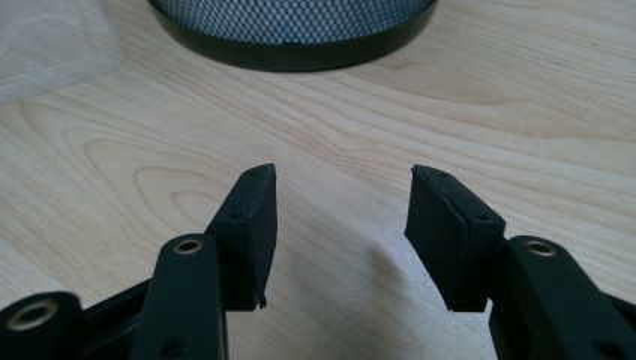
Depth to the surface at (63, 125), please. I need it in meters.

0.150 meters, roughly.

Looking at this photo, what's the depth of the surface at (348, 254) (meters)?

About 0.120 meters from the camera.

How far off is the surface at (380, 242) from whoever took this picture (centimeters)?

I'd say 12.3 centimeters.

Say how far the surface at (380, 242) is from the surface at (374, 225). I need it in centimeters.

The distance is about 0.7 centimeters.

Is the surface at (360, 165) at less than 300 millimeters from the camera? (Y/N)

Y

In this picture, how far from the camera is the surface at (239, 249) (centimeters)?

That's 7.2 centimeters.

